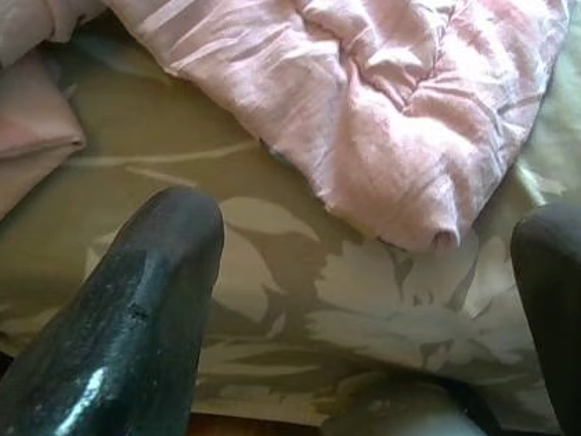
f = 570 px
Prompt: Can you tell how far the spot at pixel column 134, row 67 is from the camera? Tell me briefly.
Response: The spot at pixel column 134, row 67 appears at a camera distance of 23.9 cm.

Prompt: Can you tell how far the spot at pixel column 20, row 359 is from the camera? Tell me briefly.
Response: The spot at pixel column 20, row 359 appears at a camera distance of 6.3 cm.

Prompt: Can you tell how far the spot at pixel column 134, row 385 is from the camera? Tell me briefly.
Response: The spot at pixel column 134, row 385 appears at a camera distance of 6.0 cm.

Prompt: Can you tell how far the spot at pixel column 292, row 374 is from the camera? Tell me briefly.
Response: The spot at pixel column 292, row 374 appears at a camera distance of 32.3 cm.

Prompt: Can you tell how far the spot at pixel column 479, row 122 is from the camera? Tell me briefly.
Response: The spot at pixel column 479, row 122 appears at a camera distance of 20.8 cm.

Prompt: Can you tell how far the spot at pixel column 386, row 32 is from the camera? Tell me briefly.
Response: The spot at pixel column 386, row 32 appears at a camera distance of 22.1 cm.

